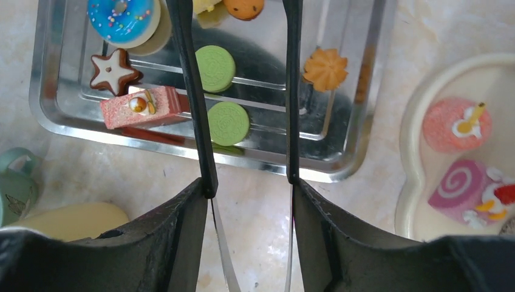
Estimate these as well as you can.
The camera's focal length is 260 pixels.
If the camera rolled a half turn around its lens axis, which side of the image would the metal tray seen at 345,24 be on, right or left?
Left
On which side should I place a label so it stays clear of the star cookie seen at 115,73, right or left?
Right
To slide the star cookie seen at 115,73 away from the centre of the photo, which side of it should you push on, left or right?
Right
